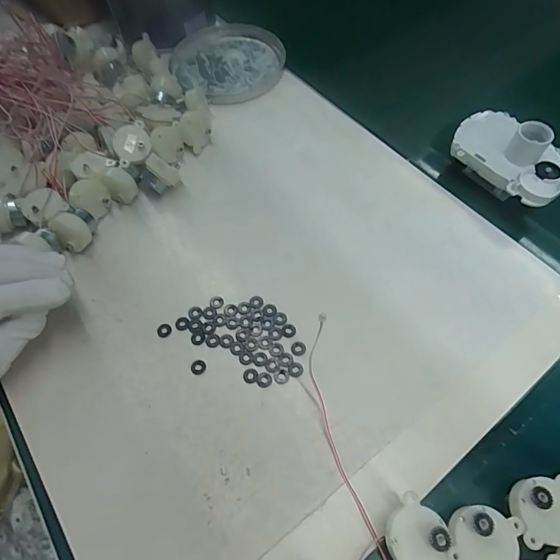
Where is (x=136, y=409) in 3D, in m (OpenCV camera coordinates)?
(-0.098, 0.089, 0.267)

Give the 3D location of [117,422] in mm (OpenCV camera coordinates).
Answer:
(-109, 96, 263)

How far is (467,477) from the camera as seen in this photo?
0.243 meters

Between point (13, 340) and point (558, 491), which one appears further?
point (13, 340)

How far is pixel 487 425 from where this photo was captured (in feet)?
0.843

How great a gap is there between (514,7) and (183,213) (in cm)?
54.4

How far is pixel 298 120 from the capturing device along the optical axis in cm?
39.8

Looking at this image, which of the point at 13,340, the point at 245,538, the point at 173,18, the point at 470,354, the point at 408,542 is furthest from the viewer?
the point at 173,18

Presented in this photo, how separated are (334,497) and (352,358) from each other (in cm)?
8.9

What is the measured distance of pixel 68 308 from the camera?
30.3cm

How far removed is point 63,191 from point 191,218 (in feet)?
0.358

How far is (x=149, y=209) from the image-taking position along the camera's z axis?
1.186 ft

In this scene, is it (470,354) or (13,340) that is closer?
(13,340)

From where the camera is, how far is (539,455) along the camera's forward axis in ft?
0.811

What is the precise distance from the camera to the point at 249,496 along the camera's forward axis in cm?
24.0

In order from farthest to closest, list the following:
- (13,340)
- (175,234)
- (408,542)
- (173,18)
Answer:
(173,18) → (175,234) → (13,340) → (408,542)

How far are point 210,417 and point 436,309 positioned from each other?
18.5 centimetres

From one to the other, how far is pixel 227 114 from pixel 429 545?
40.3 centimetres

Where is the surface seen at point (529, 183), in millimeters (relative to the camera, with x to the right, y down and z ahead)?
(201, -78, 314)

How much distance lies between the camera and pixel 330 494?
0.240 metres

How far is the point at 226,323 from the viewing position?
297mm

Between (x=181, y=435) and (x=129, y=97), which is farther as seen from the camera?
(x=129, y=97)

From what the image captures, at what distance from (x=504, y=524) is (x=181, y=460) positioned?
188 millimetres
